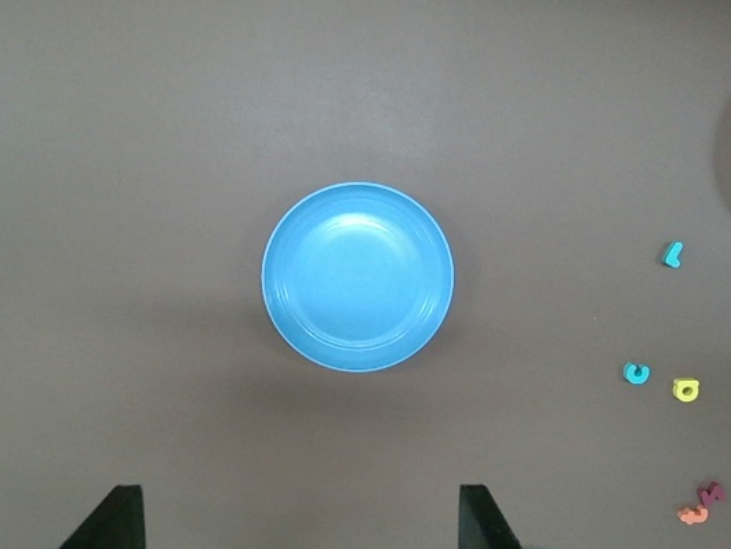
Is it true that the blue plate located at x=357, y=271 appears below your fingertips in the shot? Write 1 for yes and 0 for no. 0
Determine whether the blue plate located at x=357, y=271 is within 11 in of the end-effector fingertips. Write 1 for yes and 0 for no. 0
